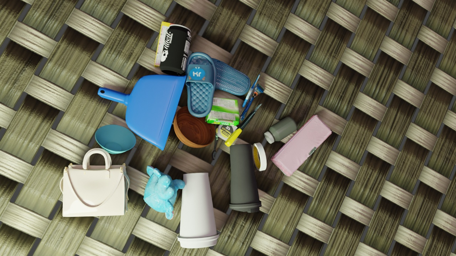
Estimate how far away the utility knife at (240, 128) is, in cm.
111.2
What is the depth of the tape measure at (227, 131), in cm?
110.9
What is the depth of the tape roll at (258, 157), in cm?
109.4
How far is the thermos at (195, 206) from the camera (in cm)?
104.0
